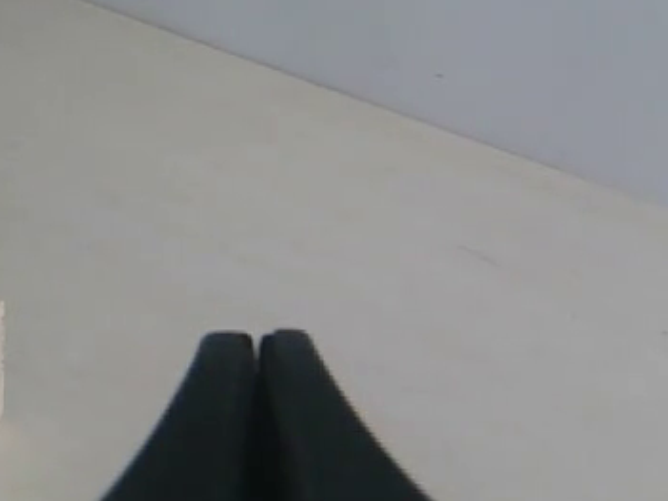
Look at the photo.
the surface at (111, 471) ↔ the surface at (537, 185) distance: 40.1 centimeters.
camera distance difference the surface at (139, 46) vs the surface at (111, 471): 29.6 centimeters.
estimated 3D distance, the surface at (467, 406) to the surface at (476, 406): 0.6 centimeters.
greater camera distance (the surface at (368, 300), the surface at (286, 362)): The surface at (368, 300).
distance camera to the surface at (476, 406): 53.9 centimeters.
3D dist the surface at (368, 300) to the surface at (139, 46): 31.3 centimeters.
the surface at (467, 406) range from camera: 53.7 centimeters.
